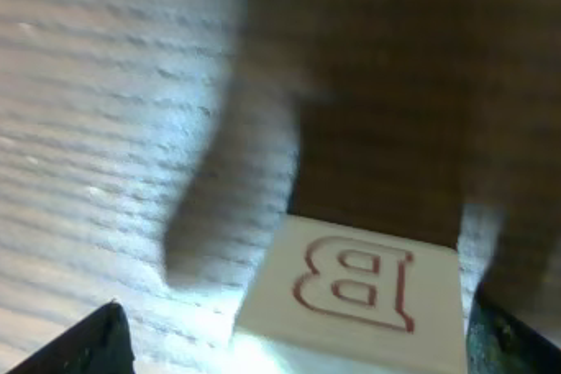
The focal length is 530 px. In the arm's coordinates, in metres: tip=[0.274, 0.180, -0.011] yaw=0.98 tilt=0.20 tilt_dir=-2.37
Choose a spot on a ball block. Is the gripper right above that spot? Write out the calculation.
Ball block: pixel (350, 369)
Where the gripper would land: (302, 322)
Offset right in the picture: about 0.011 m
Offset up in the picture: about 0.017 m, after correcting for the viewing angle (in raw pixels, the point is below the landing spot)
Picture right, in the arm's axes = (cos(yaw), sin(yaw)) = (cos(0.98), sin(0.98)) = (0.557, 0.830)
Picture up, in the arm's axes = (-sin(yaw), cos(yaw)) = (-0.830, 0.557)
Move = offset right * picture right + offset up * picture up = 0.011 * (0.557, 0.830) + 0.017 * (-0.830, 0.557) = (-0.008, 0.019) m
Goal = tip + move = (0.274, 0.180) + (-0.008, 0.019) = (0.266, 0.199) m
Length of the move = sqrt((-0.008)^2 + 0.019^2) = 0.021 m
Lined up (within 0.02 m)? 0.021 >= 0.02, so no
